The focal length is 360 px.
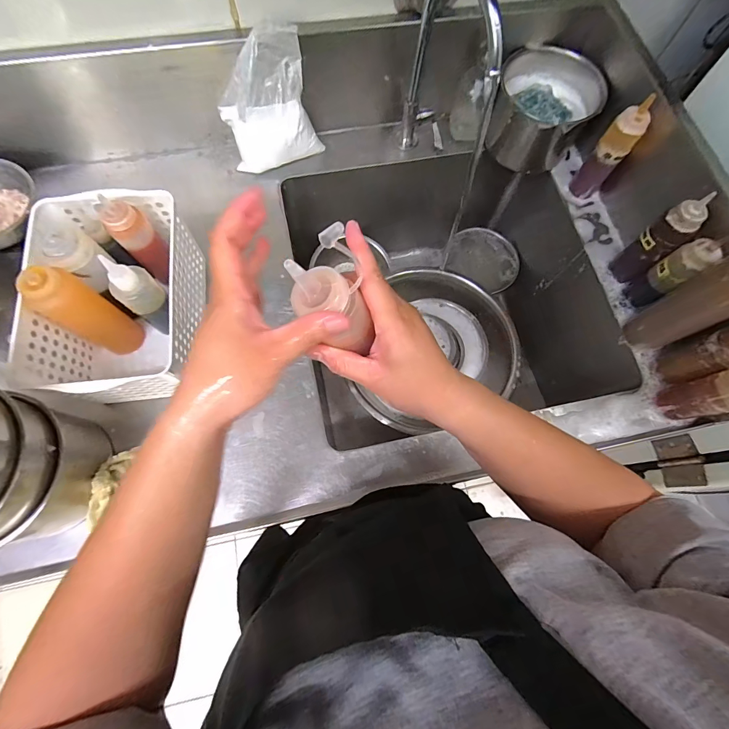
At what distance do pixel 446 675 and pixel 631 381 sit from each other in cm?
59.6

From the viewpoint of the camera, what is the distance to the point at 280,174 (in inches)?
26.43

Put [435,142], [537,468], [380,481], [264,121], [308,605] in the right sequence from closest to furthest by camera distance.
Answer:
[308,605], [537,468], [380,481], [264,121], [435,142]

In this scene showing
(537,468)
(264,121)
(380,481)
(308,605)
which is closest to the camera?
(308,605)

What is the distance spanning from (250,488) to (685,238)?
2.285ft

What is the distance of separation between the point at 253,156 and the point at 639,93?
0.650 meters

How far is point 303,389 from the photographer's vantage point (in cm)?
55.1

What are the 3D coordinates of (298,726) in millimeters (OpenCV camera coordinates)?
(-31, 167, 168)

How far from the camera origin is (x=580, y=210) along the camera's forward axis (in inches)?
26.32

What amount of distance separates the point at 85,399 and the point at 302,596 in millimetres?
446

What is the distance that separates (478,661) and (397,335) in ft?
0.630

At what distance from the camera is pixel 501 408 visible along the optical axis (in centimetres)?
29.9

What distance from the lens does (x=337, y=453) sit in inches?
20.94

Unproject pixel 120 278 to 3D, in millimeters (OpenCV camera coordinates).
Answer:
(-297, -105, 443)

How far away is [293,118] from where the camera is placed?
2.009 ft

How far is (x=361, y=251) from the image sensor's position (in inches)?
10.31

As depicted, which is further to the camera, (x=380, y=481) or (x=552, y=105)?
(x=552, y=105)

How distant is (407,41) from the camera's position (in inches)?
24.17

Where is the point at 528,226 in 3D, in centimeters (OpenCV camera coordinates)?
(36.0, -30.3, 79.6)

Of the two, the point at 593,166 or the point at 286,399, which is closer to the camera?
the point at 286,399

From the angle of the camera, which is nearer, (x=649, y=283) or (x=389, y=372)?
(x=389, y=372)

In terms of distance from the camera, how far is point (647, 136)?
55.7cm

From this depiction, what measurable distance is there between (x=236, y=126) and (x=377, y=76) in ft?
0.877
